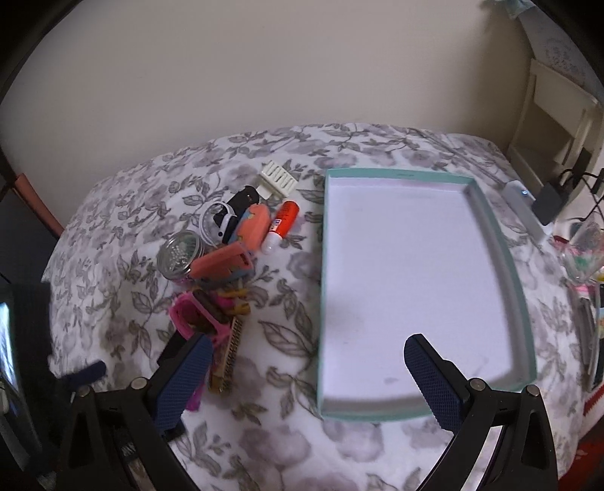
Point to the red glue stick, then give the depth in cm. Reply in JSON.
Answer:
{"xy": [281, 227], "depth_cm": 27.4}

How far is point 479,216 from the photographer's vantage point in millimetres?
260

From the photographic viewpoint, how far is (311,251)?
272mm

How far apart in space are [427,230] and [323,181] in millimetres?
165

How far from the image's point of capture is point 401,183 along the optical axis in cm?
30.1

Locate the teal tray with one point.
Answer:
[520,302]

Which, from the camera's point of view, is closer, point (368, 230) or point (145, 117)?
point (368, 230)

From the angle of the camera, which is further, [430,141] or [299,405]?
[430,141]

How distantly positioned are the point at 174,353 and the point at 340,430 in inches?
7.01

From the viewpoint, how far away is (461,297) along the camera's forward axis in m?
0.21

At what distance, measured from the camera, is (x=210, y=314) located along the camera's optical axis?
0.19 metres

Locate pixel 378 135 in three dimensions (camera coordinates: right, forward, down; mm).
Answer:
(144, 392, -260)

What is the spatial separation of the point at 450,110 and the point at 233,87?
1.604 ft

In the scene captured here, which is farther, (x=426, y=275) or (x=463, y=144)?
(x=463, y=144)

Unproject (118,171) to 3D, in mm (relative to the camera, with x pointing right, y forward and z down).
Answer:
(-627, 539, -316)

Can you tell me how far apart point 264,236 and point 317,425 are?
0.22 meters

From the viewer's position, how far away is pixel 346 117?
431mm

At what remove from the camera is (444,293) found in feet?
0.72

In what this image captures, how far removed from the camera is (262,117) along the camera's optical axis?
1.454ft
